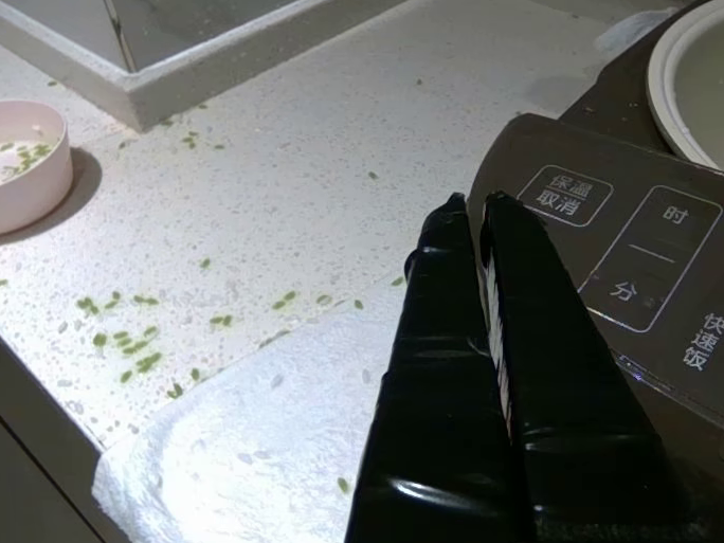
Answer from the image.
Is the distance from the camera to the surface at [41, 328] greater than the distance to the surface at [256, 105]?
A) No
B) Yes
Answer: A
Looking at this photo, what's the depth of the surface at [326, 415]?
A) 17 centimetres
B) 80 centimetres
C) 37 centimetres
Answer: C
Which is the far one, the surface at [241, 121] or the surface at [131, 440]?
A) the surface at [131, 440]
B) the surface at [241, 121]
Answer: B
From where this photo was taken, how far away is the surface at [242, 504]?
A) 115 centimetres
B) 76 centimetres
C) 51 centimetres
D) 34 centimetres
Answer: D
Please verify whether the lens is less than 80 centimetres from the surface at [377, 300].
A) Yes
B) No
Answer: A
